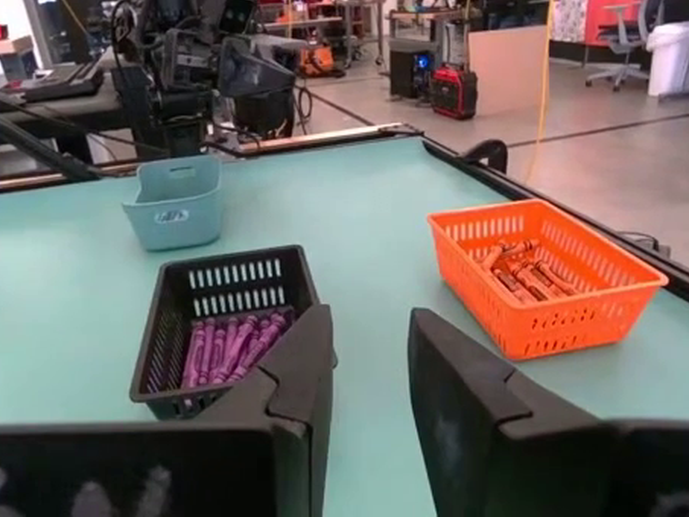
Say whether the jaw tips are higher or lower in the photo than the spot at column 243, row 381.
higher

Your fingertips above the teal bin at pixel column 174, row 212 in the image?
no

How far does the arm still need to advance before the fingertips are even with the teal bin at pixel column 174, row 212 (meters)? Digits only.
0.400

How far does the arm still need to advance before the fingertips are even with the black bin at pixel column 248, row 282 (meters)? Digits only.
0.271

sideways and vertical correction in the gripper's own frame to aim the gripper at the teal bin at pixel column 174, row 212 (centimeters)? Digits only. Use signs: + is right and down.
[-16.8, 9.3]

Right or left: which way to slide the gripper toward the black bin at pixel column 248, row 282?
left

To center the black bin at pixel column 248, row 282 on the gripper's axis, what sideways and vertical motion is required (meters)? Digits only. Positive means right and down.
[-0.072, 0.114]

